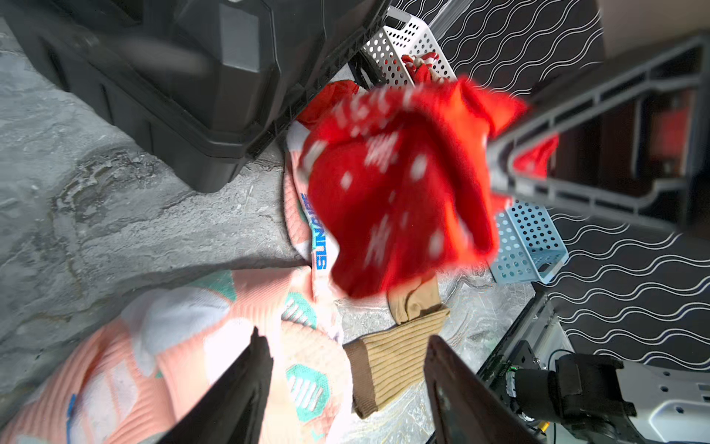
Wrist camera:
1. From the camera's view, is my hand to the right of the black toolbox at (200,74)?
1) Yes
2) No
1)
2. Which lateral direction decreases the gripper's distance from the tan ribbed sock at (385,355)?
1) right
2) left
1)
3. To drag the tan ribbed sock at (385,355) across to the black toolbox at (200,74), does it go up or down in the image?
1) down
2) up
2)
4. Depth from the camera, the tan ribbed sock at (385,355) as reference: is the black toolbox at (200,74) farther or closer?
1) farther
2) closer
2)
